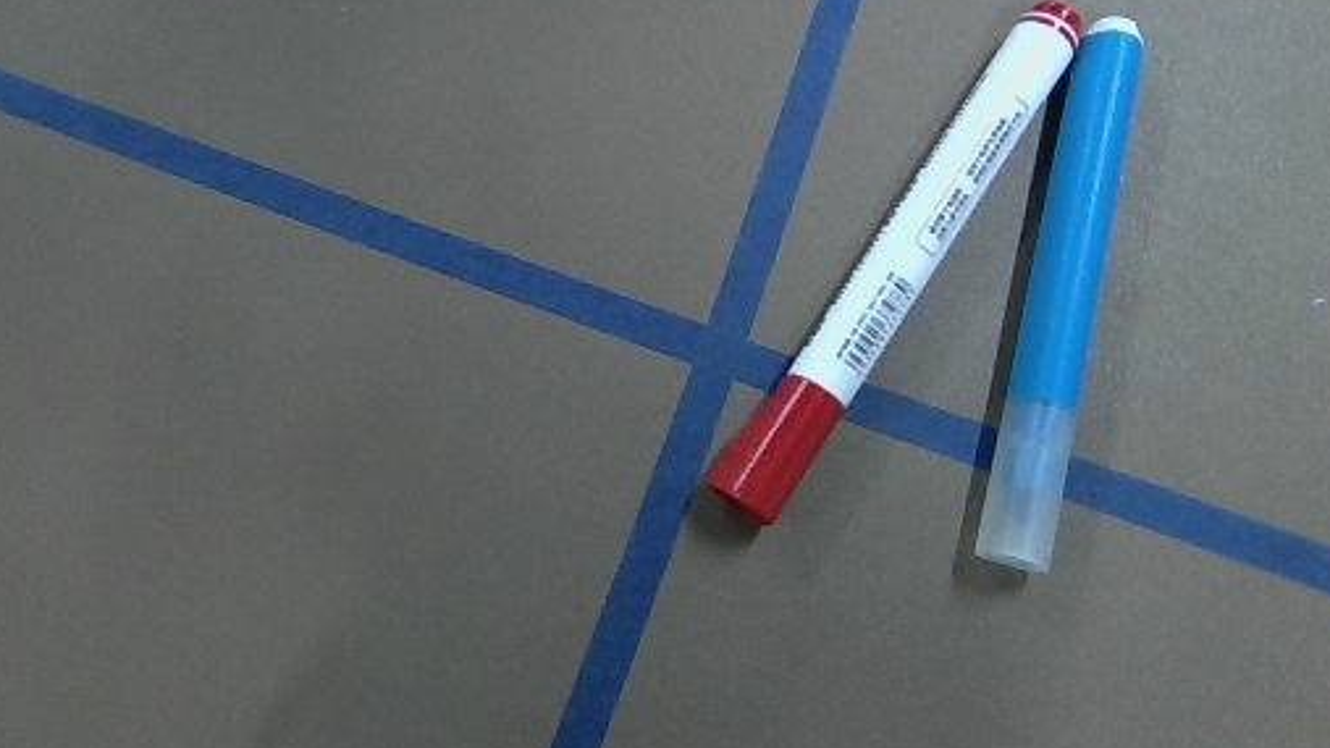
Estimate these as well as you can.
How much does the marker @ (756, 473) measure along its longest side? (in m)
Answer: 0.14
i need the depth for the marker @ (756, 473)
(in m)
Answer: 0.26
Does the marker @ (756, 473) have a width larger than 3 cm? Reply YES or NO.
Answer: NO
